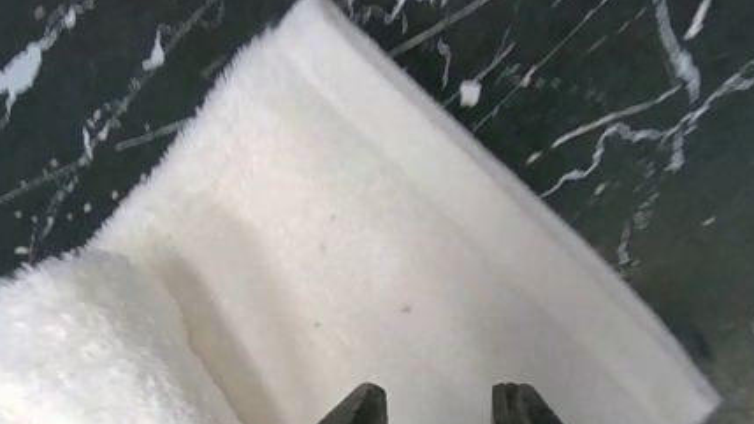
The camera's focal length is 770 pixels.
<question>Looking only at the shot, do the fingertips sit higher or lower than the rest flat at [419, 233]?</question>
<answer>lower</answer>
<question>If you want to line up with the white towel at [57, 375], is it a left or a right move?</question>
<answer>left</answer>
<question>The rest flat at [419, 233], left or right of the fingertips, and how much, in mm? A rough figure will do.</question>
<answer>left 7 mm</answer>
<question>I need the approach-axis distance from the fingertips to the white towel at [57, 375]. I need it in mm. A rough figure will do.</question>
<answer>16 mm</answer>
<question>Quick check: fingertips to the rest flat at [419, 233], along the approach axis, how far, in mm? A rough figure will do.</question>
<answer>68 mm</answer>
